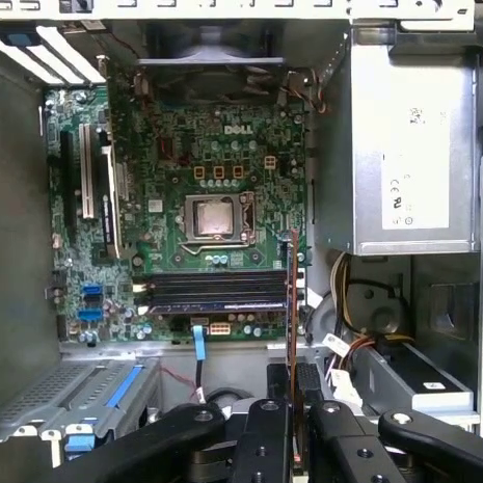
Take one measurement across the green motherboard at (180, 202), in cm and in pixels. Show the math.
True size ≈ 24.4 cm
Opposite edges: (51, 205), (306, 201)
Size in pixels = √((306 - 51)² + (205 - 201)²) = 255 px
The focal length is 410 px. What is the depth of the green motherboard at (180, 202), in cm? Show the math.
Depth = focal length · true size / size in pixels = 410 · 24.4 / 255 = 39.2 cm
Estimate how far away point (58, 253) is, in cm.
39.3
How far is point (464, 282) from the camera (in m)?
0.285
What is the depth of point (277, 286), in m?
0.395
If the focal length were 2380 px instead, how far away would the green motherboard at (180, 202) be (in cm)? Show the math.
Depth = focal length · true size / size in pixels = 2380 · 24.4 / 255 = 227.7 cm
